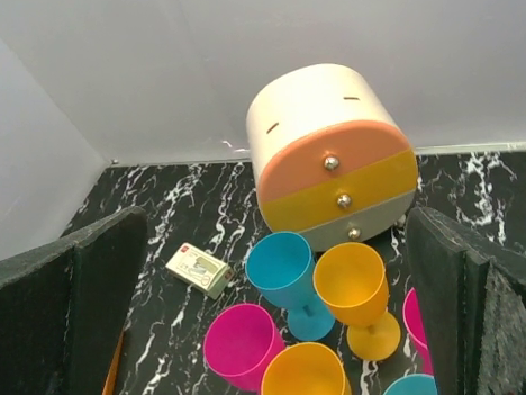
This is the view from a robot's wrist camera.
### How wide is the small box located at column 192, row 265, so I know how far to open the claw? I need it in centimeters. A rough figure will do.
Somewhere near 6 cm.

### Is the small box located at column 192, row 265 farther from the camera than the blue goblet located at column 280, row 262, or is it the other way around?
The small box is deeper.

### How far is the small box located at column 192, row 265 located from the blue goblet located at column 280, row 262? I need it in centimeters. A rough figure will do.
Looks like 22 cm.

